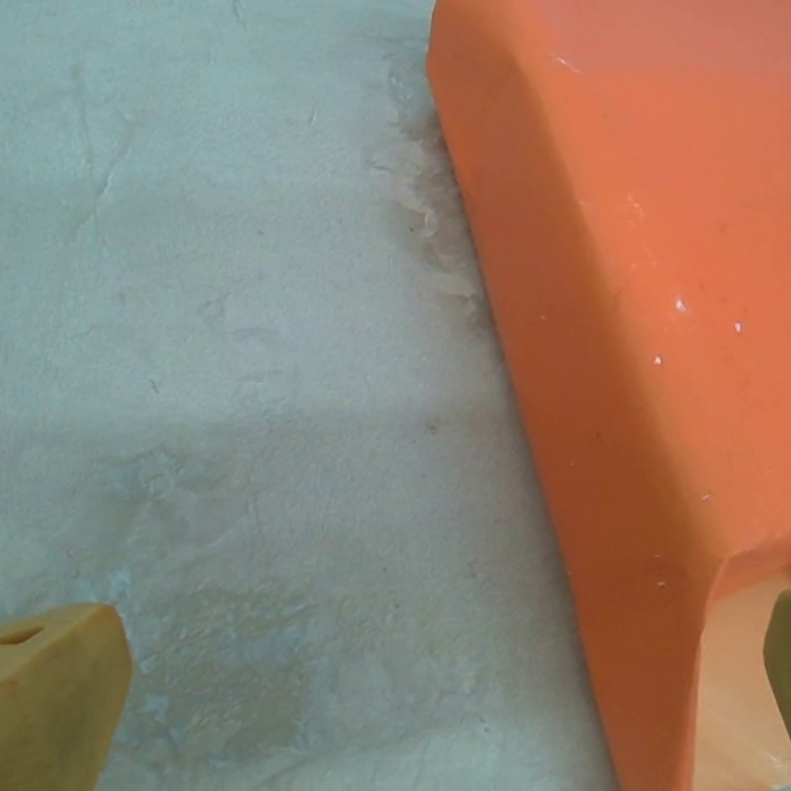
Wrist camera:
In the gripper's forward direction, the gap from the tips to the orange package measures 10.8 centimetres.
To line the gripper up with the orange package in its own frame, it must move 2.5 centimetres up.
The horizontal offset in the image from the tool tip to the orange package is 8.0 centimetres right.
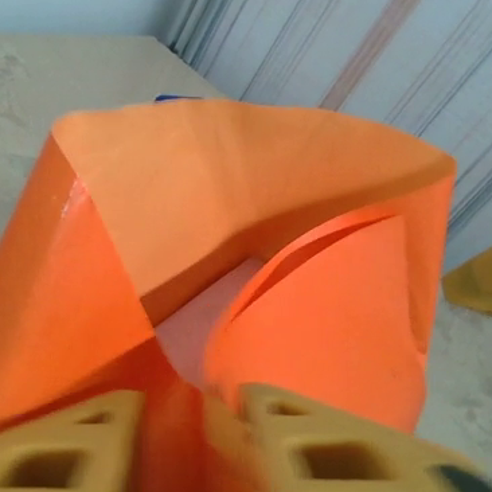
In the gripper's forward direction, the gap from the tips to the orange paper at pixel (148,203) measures 3.1 centimetres.
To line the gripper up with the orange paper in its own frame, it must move 2.6 centimetres up.
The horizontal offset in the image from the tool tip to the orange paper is 0.8 centimetres left.
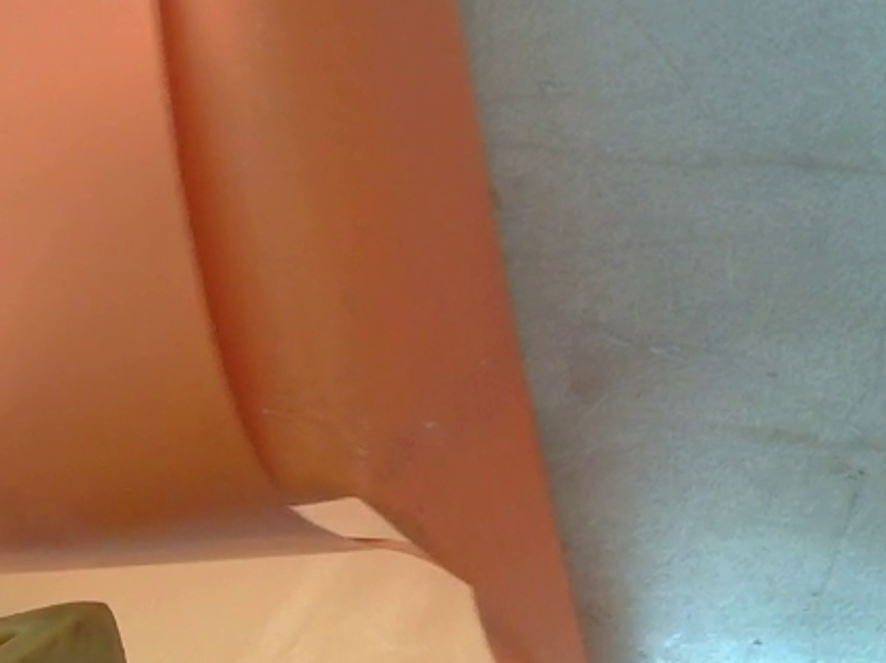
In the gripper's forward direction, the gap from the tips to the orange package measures 0.7 centimetres.
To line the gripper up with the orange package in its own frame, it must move 4.0 centimetres up.
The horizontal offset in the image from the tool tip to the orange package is 3.5 centimetres left.
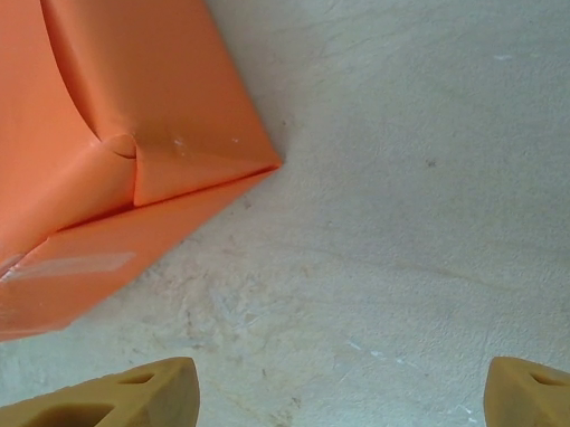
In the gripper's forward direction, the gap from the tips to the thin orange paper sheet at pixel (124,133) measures 4.0 centimetres.
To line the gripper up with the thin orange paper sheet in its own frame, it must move 4.2 centimetres up.
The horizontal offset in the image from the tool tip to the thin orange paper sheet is 5.6 centimetres left.
